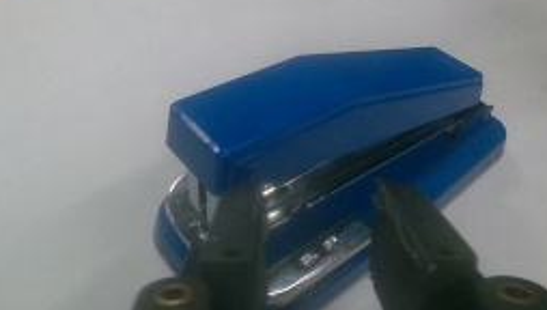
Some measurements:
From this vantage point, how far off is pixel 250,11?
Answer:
approx. 0.254 meters
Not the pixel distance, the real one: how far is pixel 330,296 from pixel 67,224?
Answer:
approx. 0.087 meters
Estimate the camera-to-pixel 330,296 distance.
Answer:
approx. 0.135 meters
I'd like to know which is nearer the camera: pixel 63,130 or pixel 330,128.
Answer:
pixel 330,128
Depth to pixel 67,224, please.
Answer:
approx. 0.150 meters
